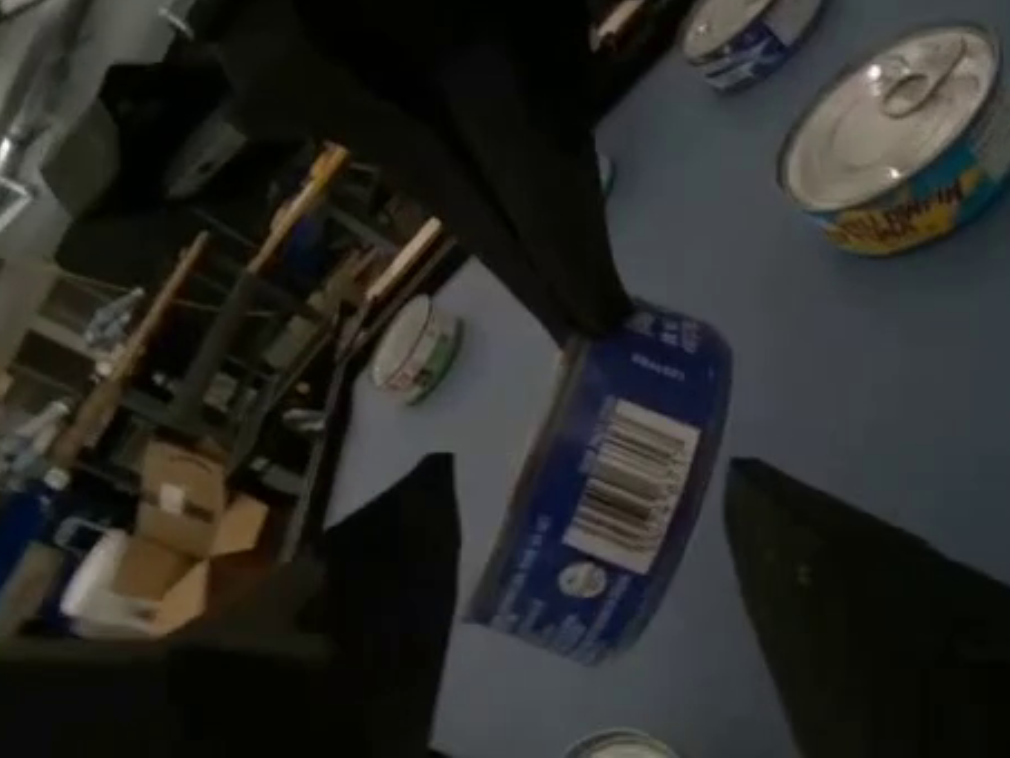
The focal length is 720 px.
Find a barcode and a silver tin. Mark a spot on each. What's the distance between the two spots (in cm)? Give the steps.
Barcode: at (638, 475), depth ≈ 13.5 cm
Silver tin: at (906, 146), depth ≈ 24.5 cm
Difference in the image plane ≈ 14.3 cm
Depth difference = 24.5 - 13.5 = 11.0 cm
Straight-line distance = √(difference in the image plane² + depth difference²) = √(14.3² + 11.0²) = 18.0 cm
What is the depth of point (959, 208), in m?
0.241
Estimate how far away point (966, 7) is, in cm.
30.3
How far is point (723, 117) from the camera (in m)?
0.419
